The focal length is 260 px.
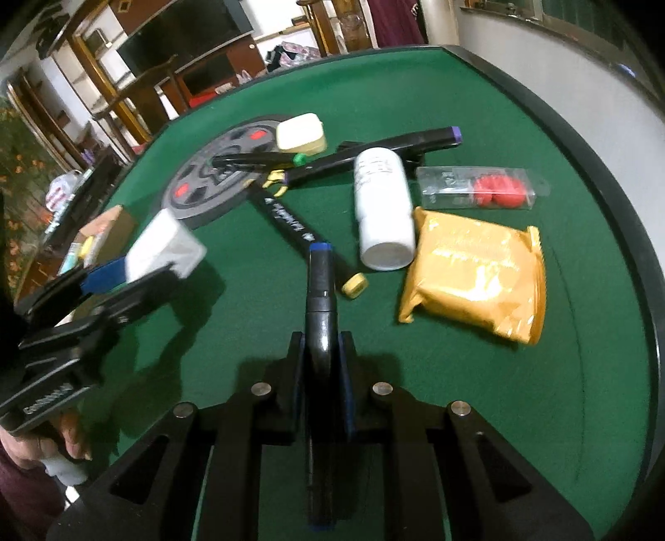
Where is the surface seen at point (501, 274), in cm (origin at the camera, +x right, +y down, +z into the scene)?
(8.2, -0.1, 9.5)

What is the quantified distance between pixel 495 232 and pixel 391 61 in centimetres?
45.4

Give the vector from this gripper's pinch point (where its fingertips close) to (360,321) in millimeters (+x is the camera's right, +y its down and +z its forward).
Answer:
(21, -12, 6)

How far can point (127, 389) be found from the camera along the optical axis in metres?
0.160

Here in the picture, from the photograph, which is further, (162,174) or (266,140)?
(162,174)

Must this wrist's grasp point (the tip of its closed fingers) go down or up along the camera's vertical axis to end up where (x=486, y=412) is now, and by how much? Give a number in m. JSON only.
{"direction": "down", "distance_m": 0.028}

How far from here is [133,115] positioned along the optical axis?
5.813 ft

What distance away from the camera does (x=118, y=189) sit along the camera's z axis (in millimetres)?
447

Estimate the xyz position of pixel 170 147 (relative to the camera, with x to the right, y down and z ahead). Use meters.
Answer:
(-0.318, -0.275, 0.431)

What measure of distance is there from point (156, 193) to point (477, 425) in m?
0.428

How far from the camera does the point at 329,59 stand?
431mm

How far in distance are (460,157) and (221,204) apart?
0.730 ft

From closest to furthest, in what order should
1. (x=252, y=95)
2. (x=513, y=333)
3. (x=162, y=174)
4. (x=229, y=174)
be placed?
(x=513, y=333)
(x=229, y=174)
(x=162, y=174)
(x=252, y=95)

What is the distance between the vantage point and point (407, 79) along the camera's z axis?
11.03 inches

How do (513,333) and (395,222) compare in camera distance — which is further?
(395,222)

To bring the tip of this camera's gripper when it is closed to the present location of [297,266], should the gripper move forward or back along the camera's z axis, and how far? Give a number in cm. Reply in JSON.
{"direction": "forward", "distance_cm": 3.8}

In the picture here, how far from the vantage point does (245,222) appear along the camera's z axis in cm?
20.7

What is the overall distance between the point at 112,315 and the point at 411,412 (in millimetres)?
127

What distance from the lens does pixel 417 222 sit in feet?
0.406

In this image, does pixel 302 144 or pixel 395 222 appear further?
pixel 302 144

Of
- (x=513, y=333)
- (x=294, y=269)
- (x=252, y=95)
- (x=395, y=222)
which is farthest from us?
(x=252, y=95)

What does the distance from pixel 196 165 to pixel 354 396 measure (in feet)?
1.162

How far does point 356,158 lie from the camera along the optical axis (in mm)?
161

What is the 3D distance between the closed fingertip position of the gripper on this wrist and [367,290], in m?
0.040

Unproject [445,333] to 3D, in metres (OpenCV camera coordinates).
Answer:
(0.063, 0.029, 0.116)

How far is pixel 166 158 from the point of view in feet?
1.308

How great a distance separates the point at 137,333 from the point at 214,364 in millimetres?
105
